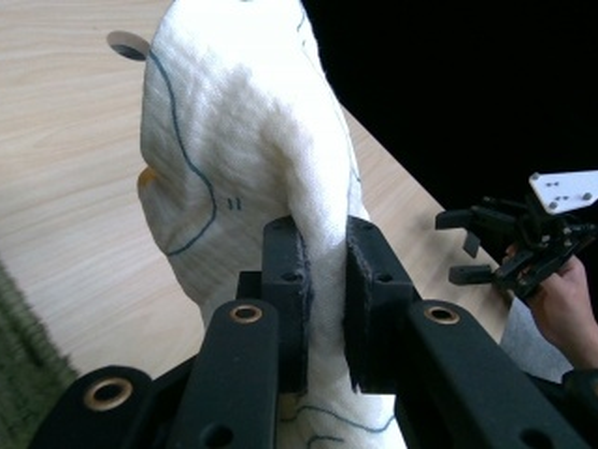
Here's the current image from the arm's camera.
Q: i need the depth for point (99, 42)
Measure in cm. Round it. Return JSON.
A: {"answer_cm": 41}
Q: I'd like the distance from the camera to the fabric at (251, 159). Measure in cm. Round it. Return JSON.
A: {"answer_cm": 10}
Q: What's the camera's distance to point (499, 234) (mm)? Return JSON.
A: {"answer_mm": 471}
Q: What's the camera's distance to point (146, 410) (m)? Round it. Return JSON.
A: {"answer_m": 0.05}
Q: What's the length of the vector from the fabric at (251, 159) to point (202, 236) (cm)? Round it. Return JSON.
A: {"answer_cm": 4}
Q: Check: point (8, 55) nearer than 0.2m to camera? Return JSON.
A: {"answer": false}
